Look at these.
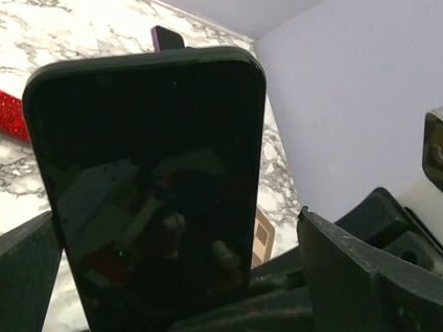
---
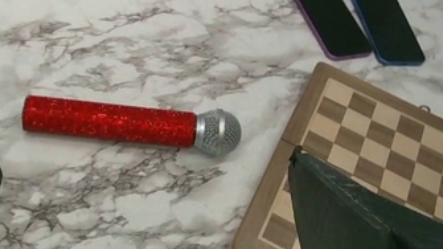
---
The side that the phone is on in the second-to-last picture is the left.
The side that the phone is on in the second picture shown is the right.
